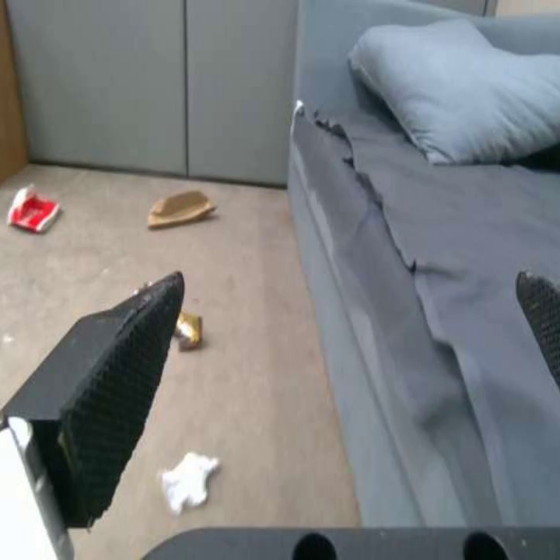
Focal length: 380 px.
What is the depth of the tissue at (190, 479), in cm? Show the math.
Actual size ≈ 6.3 cm
Endpoints: (178, 463), (206, 500)
Size in the image = √((206 − 178)² + (500 − 463)²) = 46 px
Distance from the camera = focal length × actual size ÷ size in the image = 380 × 6.3 ÷ 46 = 52.0 cm
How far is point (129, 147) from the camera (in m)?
1.446
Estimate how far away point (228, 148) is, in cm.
149.9
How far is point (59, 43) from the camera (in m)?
1.286
